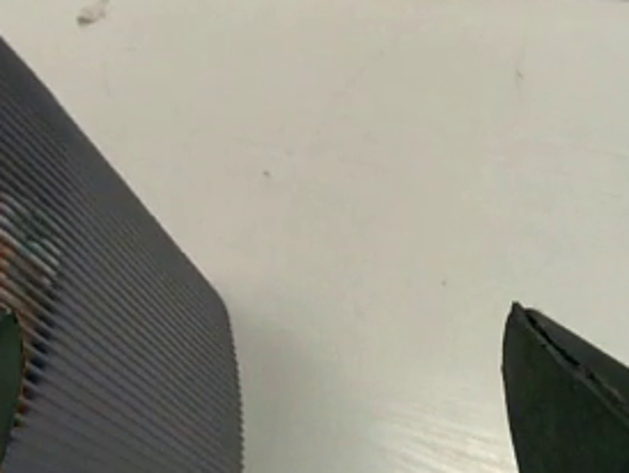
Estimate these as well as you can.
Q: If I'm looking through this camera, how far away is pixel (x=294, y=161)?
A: around 0.598m
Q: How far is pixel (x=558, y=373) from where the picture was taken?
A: around 0.121m
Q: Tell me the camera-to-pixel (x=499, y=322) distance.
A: around 0.490m
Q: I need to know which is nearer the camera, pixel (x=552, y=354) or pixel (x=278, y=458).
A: pixel (x=552, y=354)
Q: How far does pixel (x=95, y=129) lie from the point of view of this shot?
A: around 0.686m
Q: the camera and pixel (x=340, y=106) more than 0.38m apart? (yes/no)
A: yes
